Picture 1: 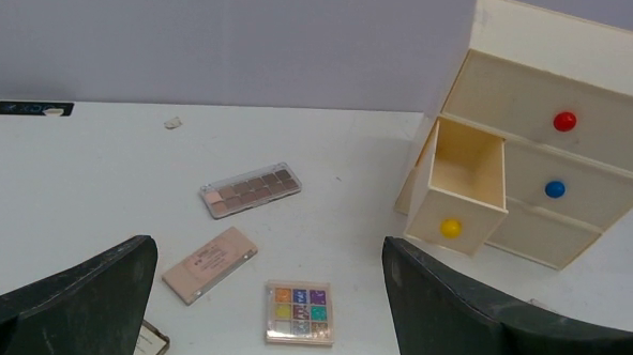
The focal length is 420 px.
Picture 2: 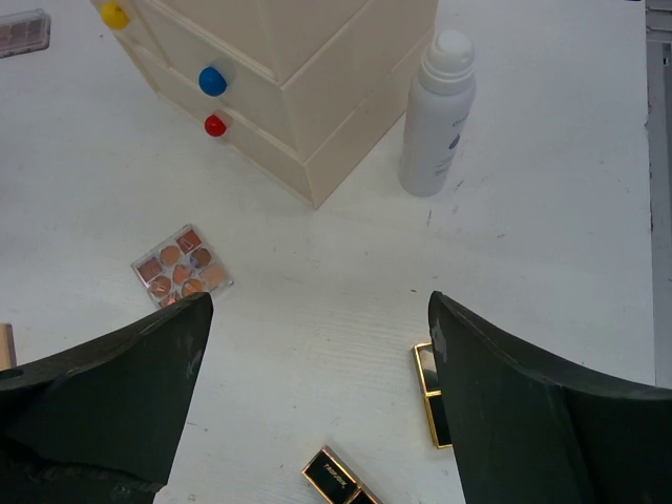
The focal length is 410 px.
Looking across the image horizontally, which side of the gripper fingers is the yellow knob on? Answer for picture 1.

right

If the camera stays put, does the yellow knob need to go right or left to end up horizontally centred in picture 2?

right

